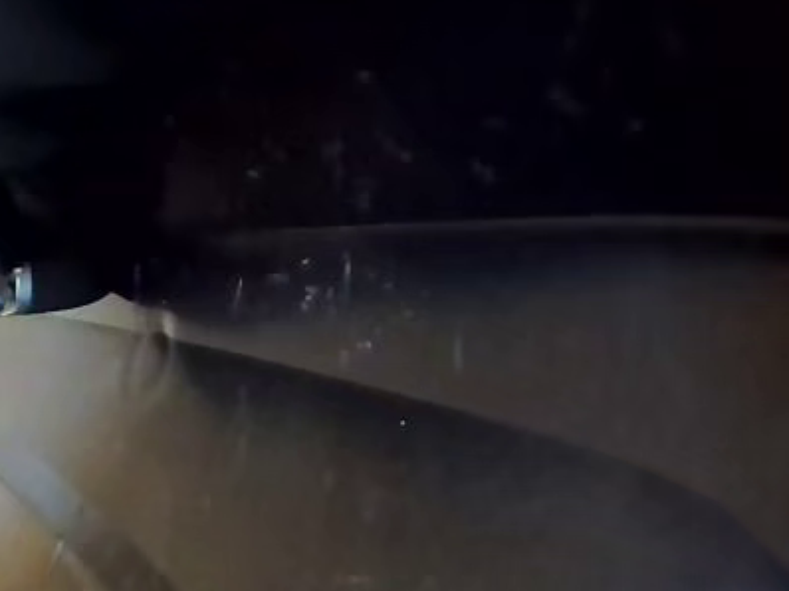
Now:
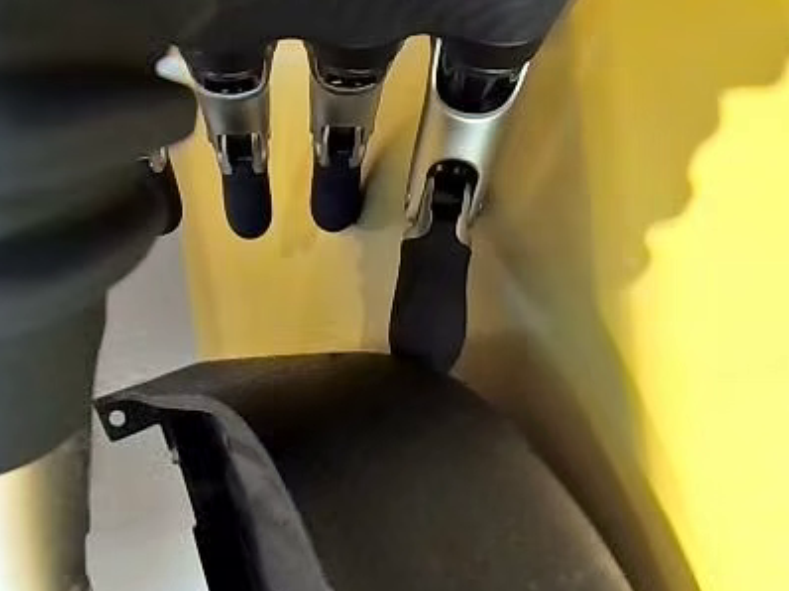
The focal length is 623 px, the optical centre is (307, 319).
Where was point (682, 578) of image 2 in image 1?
out of view
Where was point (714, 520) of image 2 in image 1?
out of view
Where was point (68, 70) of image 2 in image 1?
on the gripper
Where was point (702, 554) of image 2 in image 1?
out of view
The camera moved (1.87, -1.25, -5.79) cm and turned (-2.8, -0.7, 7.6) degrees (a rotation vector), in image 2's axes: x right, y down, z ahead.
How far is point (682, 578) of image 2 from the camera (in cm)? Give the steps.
Same point in image 1: out of view, so can't triangulate
Depth: about 11.9 cm
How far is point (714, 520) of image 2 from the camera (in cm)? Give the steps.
Same point in image 1: out of view, so can't triangulate
Depth: about 11.4 cm
